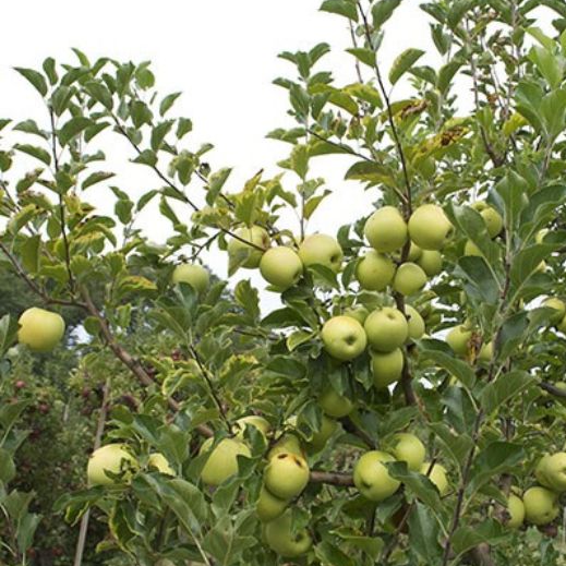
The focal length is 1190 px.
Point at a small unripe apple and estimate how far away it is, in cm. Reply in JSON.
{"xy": [221, 459], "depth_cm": 155.7}
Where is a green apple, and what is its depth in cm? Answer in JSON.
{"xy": [111, 465], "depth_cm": 158.5}
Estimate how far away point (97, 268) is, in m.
1.762
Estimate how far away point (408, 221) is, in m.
1.653
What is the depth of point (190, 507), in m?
1.339
